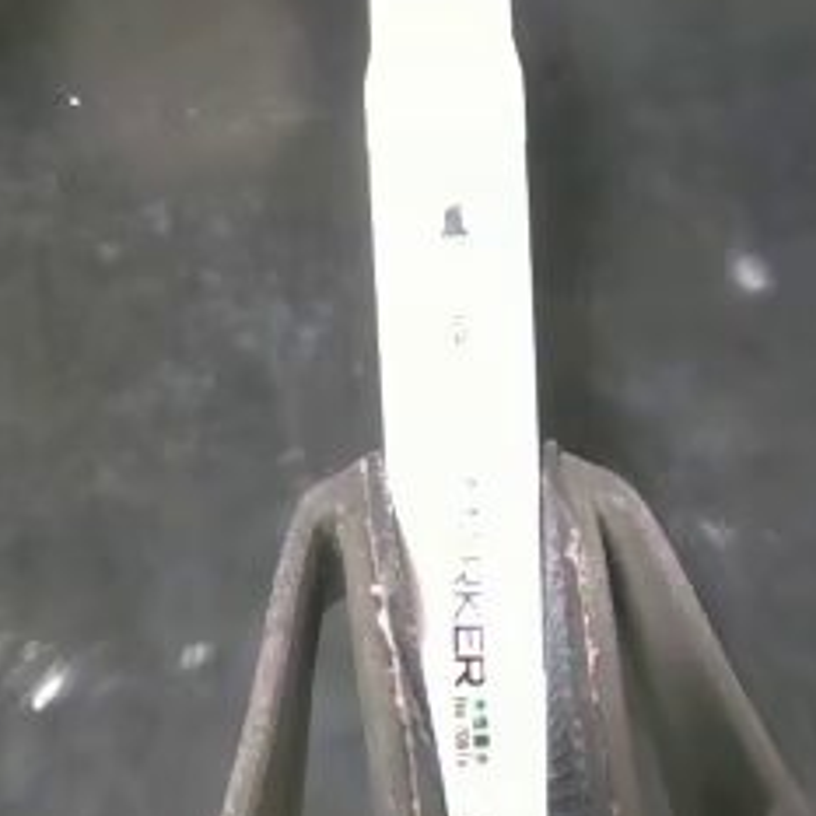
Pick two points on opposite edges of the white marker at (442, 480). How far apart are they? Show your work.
Physical size ≈ 1.5 cm
Endpoints: (391, 483), (538, 476)
Apparent size = √((538 - 391)² + (483 - 476)²) = 147 px
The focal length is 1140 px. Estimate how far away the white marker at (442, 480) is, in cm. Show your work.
Distance = focal length · physical size / apparent size = 1140 · 1.5 / 147 = 11.6 cm
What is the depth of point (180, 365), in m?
0.163
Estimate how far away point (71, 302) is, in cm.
16.2
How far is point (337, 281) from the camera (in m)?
0.163
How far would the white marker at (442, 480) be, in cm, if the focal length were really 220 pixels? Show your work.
Distance = focal length · physical size / apparent size = 220 · 1.5 / 147 = 2.2 cm
